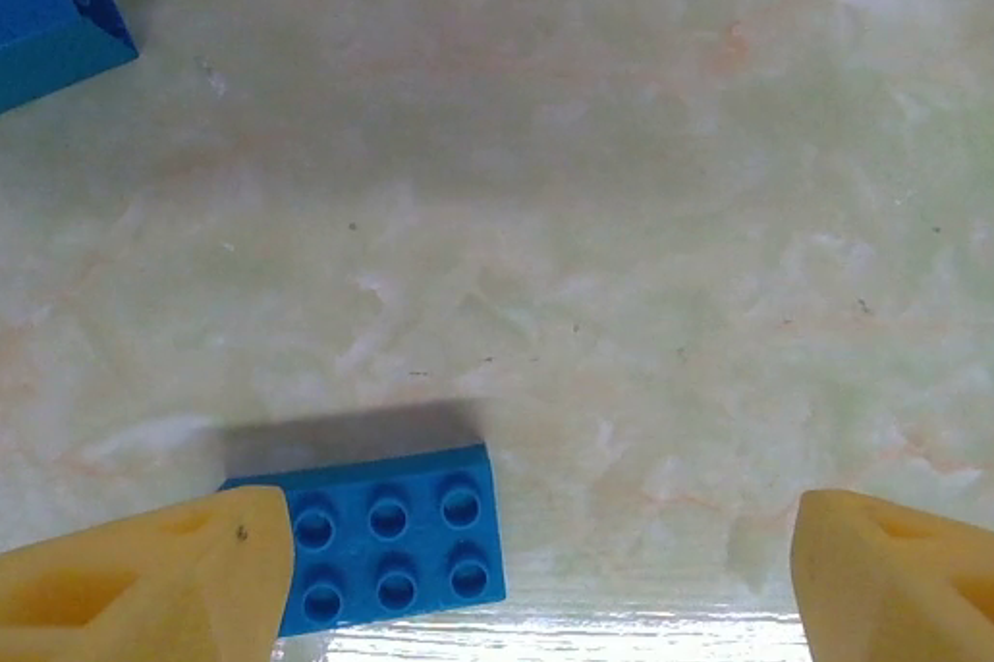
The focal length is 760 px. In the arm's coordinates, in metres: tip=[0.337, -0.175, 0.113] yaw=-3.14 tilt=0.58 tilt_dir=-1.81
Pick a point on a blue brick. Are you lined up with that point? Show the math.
Blue brick: pixel (16, 10)
Going straight down, the gripper lands at: (483, 380)
Offset right in the image ≈ -0.097 m
Offset up in the image ≈ 0.078 m
Image right, in the arm's axes = (cos(yaw), sin(yaw)) = (cos(-3.14), sin(-3.14)) = (-1.000, -0.002)
Image up, in the arm's axes = (-sin(yaw), cos(yaw)) = (0.002, -1.000)
Move = offset right × image right + offset up × image up = -0.097 × (-1.000, -0.002) + 0.078 × (0.002, -1.000) = (0.097, -0.078) m
Goal = tip + move = (0.337, -0.175) + (0.097, -0.078) = (0.434, -0.253) m
Length of the move = √(0.097² + (-0.078)²) = 0.124 m
Lined up (within 0.02 m)? 0.124 ≥ 0.02, so no
